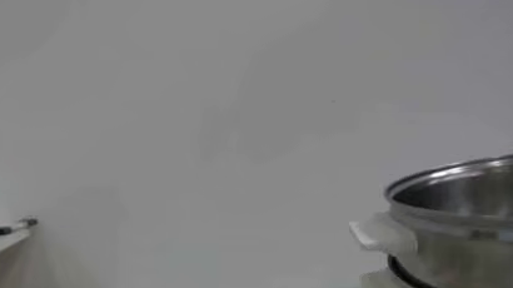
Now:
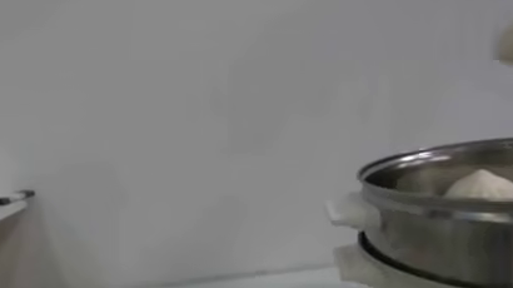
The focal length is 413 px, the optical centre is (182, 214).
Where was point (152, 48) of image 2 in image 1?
[156, 69]
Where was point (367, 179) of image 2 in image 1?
[395, 197]
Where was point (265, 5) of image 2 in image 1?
[273, 23]
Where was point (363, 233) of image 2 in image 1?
[394, 258]
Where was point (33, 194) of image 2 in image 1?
[35, 223]
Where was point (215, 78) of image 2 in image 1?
[223, 98]
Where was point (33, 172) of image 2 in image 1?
[35, 199]
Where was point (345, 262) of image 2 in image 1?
out of view
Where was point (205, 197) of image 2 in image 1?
[216, 221]
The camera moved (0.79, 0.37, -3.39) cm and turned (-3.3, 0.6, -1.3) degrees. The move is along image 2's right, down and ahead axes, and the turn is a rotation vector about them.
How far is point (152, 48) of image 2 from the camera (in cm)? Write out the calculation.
Match in image 1: (156, 69)
Lens distortion: small
With the camera's turn undone = (156, 69) rotated by (3.3, -0.6, 1.3) degrees = (155, 41)
Disparity in y = 41 - 48 = -7 px, too small to triangulate
Depth ~ 68.4 cm
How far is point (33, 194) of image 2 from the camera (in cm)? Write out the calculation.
Match in image 1: (35, 223)
Lens distortion: small
With the camera's turn undone = (35, 223) rotated by (3.3, -0.6, 1.3) degrees = (30, 196)
Disparity in x = 30 - 33 = -3 px, too small to triangulate
Depth ~ 74.8 cm
